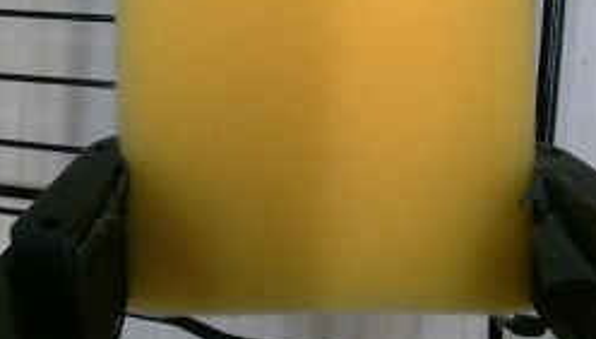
what is distance of the spot at pixel column 412, row 119 to the camera
Answer in centimetres. Answer in JSON.
Answer: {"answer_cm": 8.5}
10 cm: is the spot at pixel column 73, row 99 farther than that from the camera? Answer in JSON.
Answer: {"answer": true}
Point to a sponge. Answer in JSON.
Answer: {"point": [323, 82]}
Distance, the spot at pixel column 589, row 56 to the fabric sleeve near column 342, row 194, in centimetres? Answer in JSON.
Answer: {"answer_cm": null}
